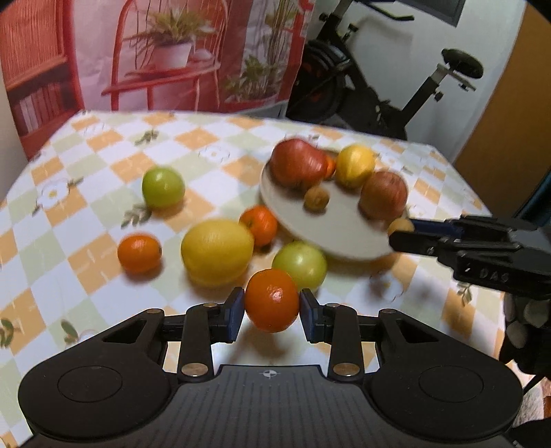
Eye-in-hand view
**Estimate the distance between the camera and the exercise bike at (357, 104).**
115.6 cm.

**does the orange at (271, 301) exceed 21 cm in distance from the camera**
Nope.

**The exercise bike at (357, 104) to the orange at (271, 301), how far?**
130.4 cm.

